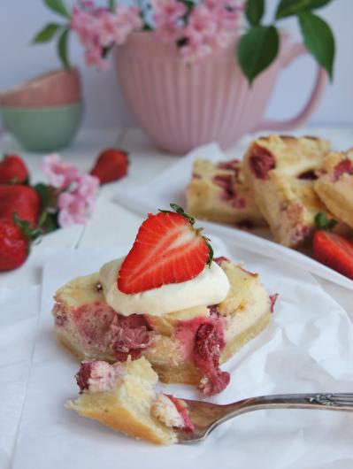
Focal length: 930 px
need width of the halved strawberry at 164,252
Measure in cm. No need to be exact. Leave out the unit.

3

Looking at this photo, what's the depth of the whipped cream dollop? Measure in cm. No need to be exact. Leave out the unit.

35

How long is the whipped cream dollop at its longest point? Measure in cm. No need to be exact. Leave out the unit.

5

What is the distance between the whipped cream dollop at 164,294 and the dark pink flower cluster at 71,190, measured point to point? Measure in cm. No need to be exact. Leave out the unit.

17

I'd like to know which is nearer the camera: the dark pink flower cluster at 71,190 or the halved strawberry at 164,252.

halved strawberry

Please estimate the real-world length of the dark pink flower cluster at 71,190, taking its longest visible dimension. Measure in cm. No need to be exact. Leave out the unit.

4

